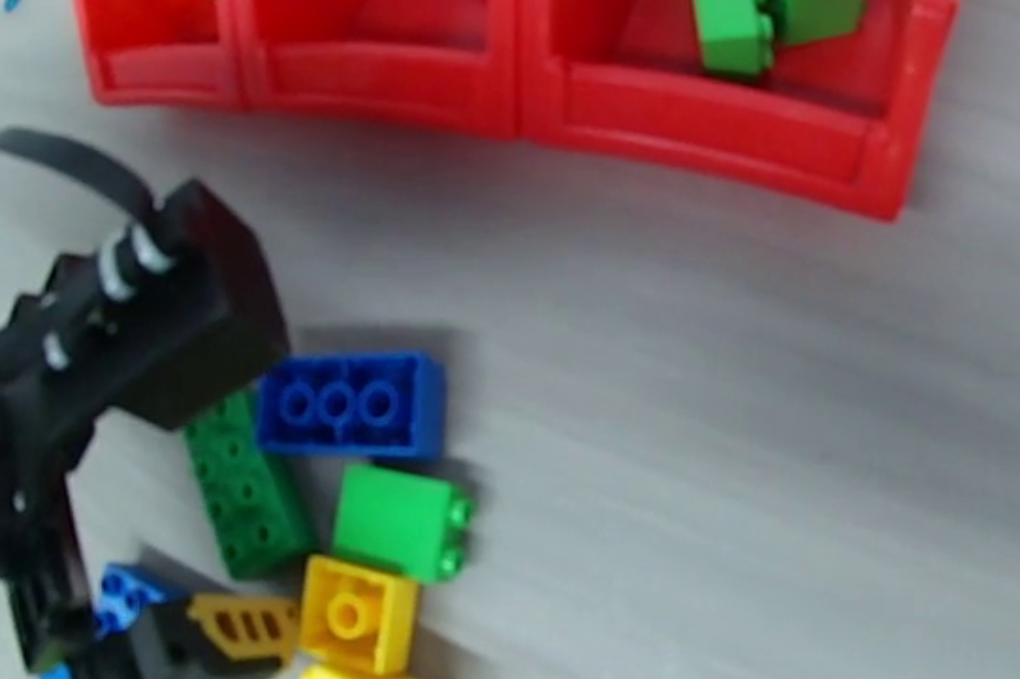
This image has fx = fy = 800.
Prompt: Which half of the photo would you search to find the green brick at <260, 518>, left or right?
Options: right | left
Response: left

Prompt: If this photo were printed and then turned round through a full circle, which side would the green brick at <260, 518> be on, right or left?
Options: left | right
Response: left

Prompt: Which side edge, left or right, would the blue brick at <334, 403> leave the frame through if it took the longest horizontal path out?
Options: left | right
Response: right

